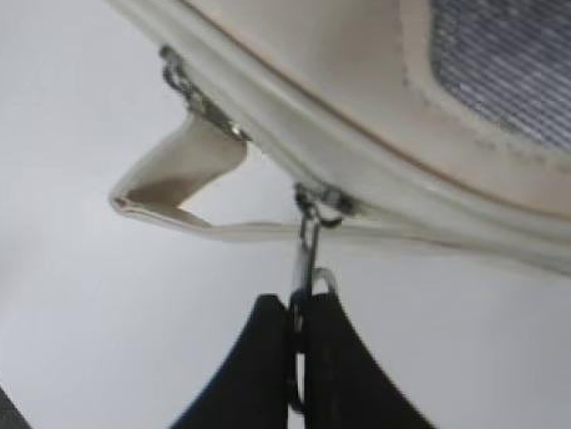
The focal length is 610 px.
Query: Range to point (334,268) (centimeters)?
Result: ~23.1 centimeters
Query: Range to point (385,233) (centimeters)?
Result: ~22.7 centimeters
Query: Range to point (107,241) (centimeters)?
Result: ~27.3 centimeters
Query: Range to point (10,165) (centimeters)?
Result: ~30.1 centimeters
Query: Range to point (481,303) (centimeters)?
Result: ~21.1 centimeters
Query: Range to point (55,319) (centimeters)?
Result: ~27.6 centimeters
